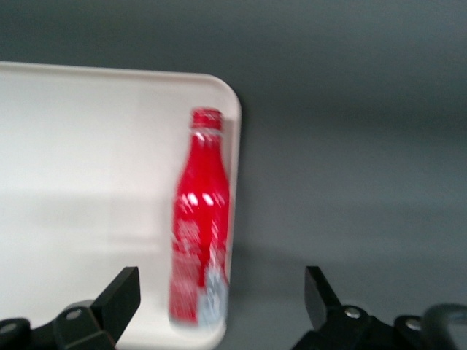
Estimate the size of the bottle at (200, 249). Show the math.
True size: about 18.4 cm
Edges: (197, 327), (207, 108)
Apparent size = sqrt((207 - 197)^2 + (327 - 108)^2) = 219 px
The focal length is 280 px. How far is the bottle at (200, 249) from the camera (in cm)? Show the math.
Depth = focal length * true size / apparent size = 280 * 18.4 / 219 = 23.5 cm
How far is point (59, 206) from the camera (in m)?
0.28
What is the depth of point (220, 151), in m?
0.25
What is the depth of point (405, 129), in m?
0.28
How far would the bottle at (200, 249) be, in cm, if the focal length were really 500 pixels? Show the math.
Depth = focal length * true size / apparent size = 500 * 18.4 / 219 = 42.0 cm
